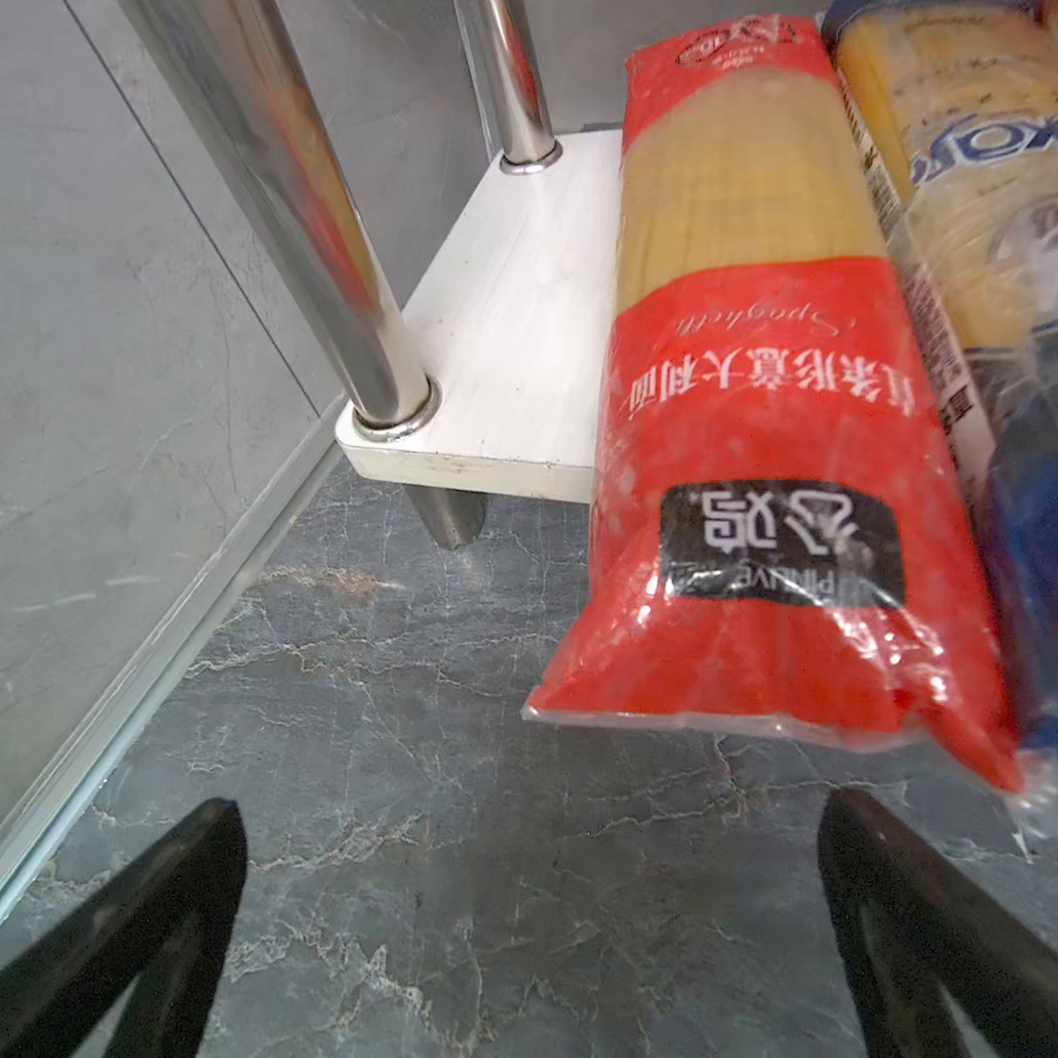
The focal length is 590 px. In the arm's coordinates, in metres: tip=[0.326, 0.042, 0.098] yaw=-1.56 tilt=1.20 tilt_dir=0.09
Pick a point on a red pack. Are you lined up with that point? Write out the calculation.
Red pack: pixel (789, 607)
Spot straight below the gripper: (589, 932)
Gap right in the image ≈ 0.046 m
Gap up in the image ≈ 0.029 m
Image right, in the arm's axes = (cos(yaw), sin(yaw)) = (cos(-1.56), sin(-1.56)) = (0.011, -1.000)
Image up, in the arm's axes = (-sin(yaw), cos(yaw)) = (1.000, 0.011)
Move = gap right × image right + gap up × image up = 0.046 × (0.011, -1.000) + 0.029 × (1.000, 0.011) = (0.030, -0.046) m
Goal = tip + move = (0.326, 0.042) + (0.030, -0.046) = (0.356, -0.004) m
Length of the move = √(0.030² + (-0.046)²) = 0.055 m
Lined up (within 0.02 m)? 0.055 ≥ 0.02, so no
